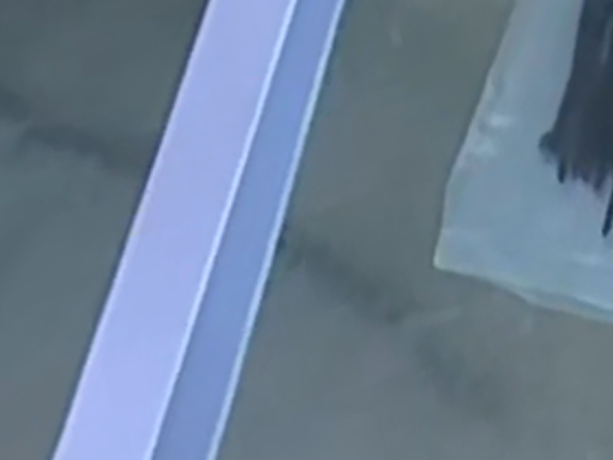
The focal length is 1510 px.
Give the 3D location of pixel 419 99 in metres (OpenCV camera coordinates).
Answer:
(0.037, -0.043, 0.497)

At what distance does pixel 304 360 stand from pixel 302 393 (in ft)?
0.03

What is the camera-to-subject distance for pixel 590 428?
1.518 ft

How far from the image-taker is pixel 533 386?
18.46 inches

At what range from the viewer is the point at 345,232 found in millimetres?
487

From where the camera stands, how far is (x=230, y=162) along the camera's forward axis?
1.596ft

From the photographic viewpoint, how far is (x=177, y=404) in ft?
1.53

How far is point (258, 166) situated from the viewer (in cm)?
49.0

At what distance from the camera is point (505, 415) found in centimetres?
46.9

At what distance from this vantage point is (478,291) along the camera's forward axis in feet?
1.57

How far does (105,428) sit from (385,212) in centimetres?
10.8

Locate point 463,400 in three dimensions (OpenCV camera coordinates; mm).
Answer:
(49, 53, 471)

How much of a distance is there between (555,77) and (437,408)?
0.375 ft

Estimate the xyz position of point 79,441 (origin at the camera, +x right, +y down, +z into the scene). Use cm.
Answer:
(-6.5, 6.2, 46.2)

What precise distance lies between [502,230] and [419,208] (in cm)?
2.8

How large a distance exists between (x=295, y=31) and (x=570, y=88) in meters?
0.09

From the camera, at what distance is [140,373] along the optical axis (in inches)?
18.43
